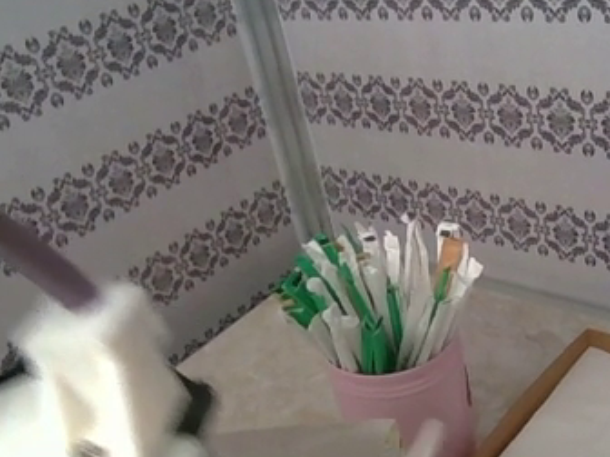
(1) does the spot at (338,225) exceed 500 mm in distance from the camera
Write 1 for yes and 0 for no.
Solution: 1
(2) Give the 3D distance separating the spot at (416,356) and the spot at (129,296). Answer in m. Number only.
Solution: 0.390
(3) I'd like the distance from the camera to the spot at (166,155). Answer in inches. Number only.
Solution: 35.2
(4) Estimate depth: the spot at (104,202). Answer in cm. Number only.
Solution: 84.7
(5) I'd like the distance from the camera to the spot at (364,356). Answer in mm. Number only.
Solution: 503
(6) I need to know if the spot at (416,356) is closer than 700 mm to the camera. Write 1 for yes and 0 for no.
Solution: 1
